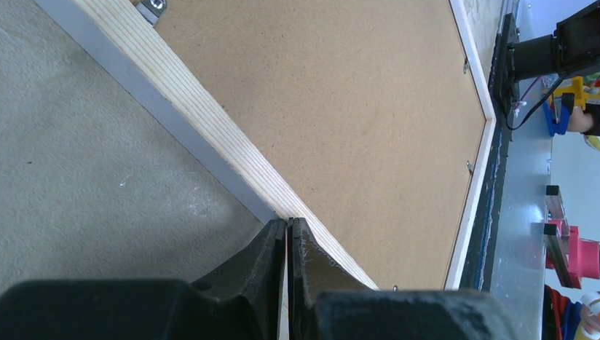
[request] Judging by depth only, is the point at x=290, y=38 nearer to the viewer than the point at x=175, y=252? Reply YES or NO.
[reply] NO
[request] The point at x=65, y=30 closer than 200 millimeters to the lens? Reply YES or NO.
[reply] YES
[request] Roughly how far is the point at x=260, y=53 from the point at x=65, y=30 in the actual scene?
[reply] approx. 77 millimeters
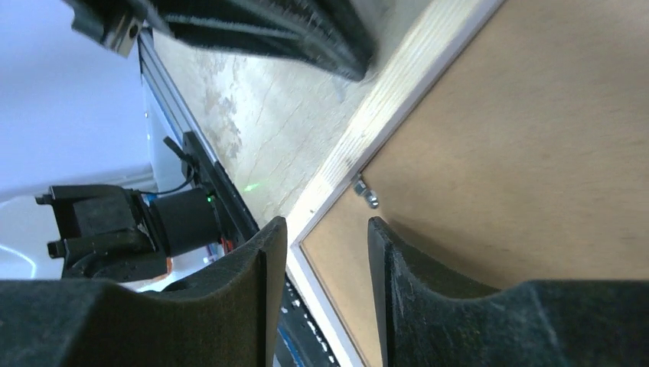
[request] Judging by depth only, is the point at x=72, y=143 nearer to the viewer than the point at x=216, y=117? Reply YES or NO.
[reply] NO
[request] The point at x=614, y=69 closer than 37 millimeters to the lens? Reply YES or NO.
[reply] NO
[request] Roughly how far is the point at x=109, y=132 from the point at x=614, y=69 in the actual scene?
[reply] approx. 635 millimeters
